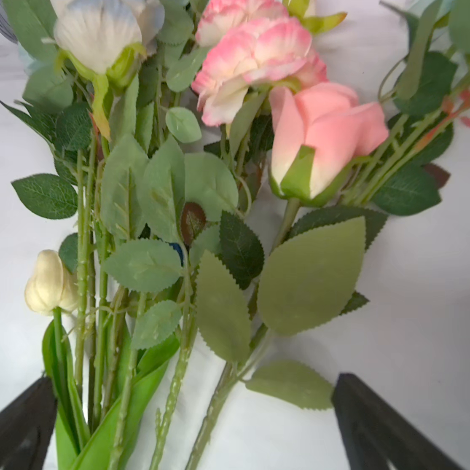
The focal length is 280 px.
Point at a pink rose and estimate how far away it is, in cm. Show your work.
Pixel: (321, 119)
Endpoints: (274, 141), (384, 140)
Size in pixels = √((384 - 274)² + (141 - 140)²) = 110 px
Actual size ≈ 5.6 cm
Depth = focal length × actual size / size in pixels = 280 × 5.6 / 110 = 14.3 cm
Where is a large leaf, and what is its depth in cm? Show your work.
Pixel: (310, 274)
Endpoints: (258, 298), (362, 260)
Size in pixels = √((362 - 258)² + (298 - 260)²) = 111 px
Actual size ≈ 5.6 cm
Depth = focal length × actual size / size in pixels = 280 × 5.6 / 111 = 14.1 cm
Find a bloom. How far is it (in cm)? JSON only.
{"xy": [265, 51], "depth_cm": 14.6}
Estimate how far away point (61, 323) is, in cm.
18.7
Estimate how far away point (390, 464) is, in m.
0.069
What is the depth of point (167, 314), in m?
0.158
